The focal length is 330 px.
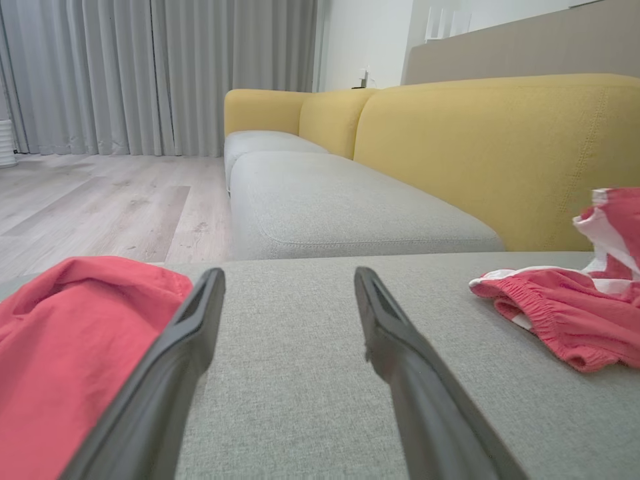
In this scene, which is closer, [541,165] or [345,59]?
[541,165]

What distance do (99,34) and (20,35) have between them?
0.683m

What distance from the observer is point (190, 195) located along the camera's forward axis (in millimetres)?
2048

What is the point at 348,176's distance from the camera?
3.453ft

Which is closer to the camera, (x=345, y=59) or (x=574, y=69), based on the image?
(x=574, y=69)

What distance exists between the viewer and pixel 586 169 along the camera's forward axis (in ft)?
2.210

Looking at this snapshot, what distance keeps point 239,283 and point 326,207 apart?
405 millimetres

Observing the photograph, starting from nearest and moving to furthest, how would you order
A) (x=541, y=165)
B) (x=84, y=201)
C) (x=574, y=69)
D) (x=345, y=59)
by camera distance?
(x=541, y=165) → (x=574, y=69) → (x=84, y=201) → (x=345, y=59)

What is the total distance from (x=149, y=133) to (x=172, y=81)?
57.3 cm

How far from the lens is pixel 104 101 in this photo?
303.9cm

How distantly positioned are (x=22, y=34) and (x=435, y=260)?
404.9cm

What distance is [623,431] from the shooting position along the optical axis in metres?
0.221

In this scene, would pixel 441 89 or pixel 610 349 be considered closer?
pixel 610 349

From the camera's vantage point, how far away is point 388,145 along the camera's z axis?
1.370 meters

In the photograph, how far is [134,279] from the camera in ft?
0.750

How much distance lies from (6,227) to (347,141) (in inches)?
66.74

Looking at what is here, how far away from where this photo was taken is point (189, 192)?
2.106m

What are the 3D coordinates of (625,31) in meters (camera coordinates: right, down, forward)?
(0.768, -0.525, 0.856)

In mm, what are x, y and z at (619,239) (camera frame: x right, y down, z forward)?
(317, 0, 363)

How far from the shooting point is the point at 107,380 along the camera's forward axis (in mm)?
173

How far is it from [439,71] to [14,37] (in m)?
3.622

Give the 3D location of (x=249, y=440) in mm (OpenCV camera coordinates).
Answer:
(-43, 121, 187)

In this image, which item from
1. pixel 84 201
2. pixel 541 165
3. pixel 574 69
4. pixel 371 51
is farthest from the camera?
pixel 371 51
